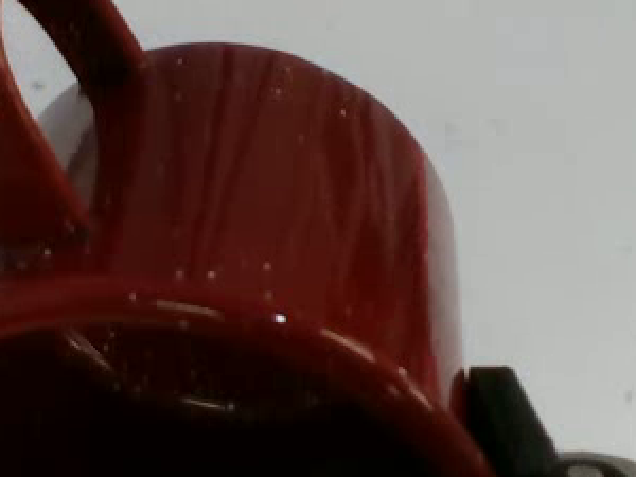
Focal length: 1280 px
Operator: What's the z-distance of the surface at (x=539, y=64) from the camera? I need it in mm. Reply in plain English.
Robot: From the look of it, the surface at (x=539, y=64) is 496 mm from the camera.
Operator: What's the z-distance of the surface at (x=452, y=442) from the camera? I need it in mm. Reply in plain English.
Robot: The camera is separated from the surface at (x=452, y=442) by 138 mm.
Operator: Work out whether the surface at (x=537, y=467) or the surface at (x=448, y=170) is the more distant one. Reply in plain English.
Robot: Comparing the surface at (x=448, y=170) and the surface at (x=537, y=467), the more distant object is the surface at (x=448, y=170).
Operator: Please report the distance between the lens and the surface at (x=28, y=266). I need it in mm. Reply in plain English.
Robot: The surface at (x=28, y=266) lies at roughly 133 mm from the camera.
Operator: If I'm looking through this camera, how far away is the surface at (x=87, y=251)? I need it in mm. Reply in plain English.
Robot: Seen from the camera, the surface at (x=87, y=251) lies at a depth of 134 mm.
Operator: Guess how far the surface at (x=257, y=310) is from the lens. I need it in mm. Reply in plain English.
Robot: From the viewpoint of this photo, the surface at (x=257, y=310) is 129 mm away.
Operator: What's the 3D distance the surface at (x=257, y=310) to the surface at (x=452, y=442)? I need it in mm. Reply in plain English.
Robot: Measured in 3D, the distance from the surface at (x=257, y=310) to the surface at (x=452, y=442) is 26 mm.
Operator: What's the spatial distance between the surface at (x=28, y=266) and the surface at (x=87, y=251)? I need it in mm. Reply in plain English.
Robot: The actual distance between the surface at (x=28, y=266) and the surface at (x=87, y=251) is close to 6 mm.
